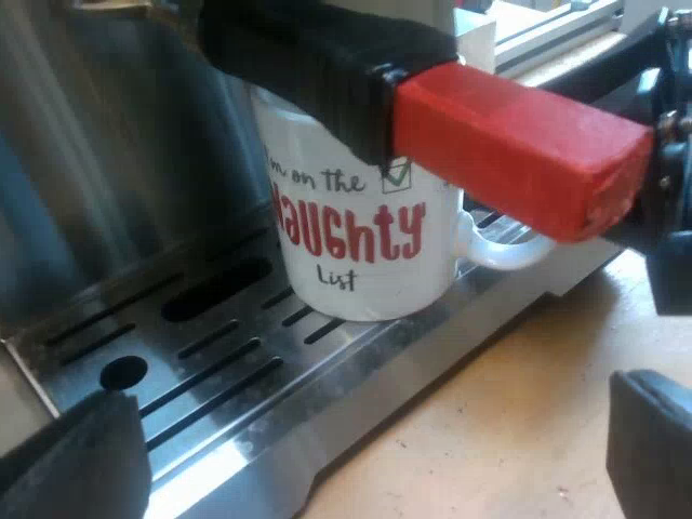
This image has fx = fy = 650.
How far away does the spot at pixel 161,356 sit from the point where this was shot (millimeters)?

About 269 millimeters from the camera.

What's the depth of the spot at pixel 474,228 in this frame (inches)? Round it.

Looks like 10 inches.

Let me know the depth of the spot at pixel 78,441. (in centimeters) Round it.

It's about 10 centimeters away.

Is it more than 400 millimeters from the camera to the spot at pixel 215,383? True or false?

False

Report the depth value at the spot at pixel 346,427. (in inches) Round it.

10 inches from the camera.

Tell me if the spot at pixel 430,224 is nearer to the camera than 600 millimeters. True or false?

True

